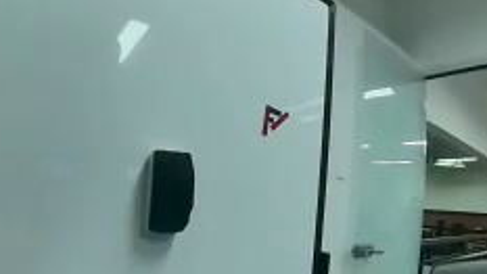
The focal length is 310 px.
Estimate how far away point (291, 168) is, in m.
0.604
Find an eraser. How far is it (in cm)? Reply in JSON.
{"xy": [168, 191], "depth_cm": 41.6}
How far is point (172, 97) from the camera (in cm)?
45.2
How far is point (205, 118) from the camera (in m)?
0.488
